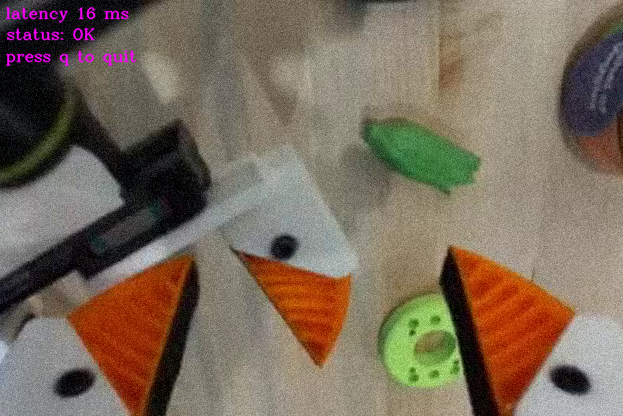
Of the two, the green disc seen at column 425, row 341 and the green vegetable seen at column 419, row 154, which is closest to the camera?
the green vegetable
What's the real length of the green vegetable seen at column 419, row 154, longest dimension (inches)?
3.5 inches
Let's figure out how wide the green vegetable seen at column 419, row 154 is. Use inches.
1.4 inches
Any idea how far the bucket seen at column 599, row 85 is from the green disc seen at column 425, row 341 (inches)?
9.5 inches
